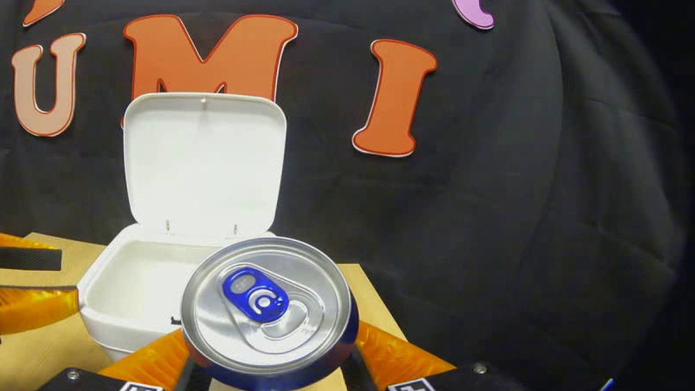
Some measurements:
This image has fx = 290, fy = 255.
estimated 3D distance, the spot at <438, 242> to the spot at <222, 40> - 0.729 metres.
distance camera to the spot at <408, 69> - 0.521 metres.
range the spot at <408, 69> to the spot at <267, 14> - 0.303 metres.
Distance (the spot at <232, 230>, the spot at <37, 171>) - 0.680 metres.
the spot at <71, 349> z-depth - 0.223 metres.
